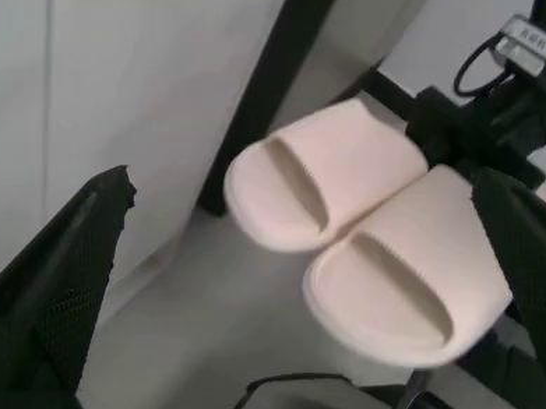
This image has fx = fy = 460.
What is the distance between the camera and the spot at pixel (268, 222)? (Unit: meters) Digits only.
0.289
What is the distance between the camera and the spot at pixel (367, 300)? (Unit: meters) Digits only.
0.275
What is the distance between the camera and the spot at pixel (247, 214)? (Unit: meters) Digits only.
0.288
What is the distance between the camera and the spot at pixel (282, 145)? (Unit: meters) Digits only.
0.317
